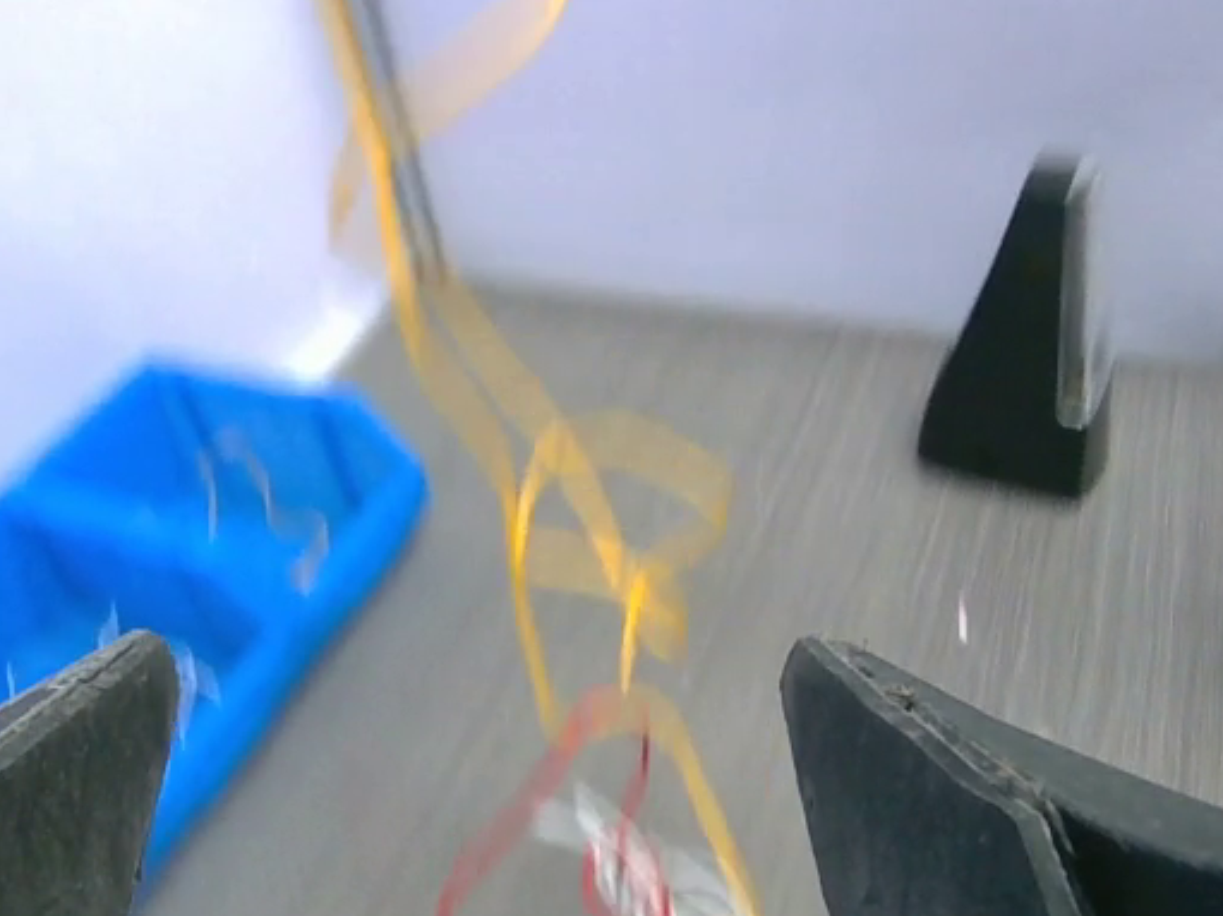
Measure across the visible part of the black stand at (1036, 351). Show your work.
Real size ≈ 19.6 cm
Edge pixels: (1003, 482), (1085, 166)
Size in pixels = √((1085 - 1003)² + (482 - 166)²) = 326 px
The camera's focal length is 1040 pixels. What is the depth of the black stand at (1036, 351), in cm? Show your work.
Distance = focal length · real size / size in pixels = 1040 · 19.6 / 326 = 62.5 cm
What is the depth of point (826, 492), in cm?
70.3
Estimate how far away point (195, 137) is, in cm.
78.5
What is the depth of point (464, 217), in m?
0.999
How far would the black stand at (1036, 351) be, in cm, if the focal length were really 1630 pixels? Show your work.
Distance = focal length · real size / size in pixels = 1630 · 19.6 / 326 = 98.0 cm
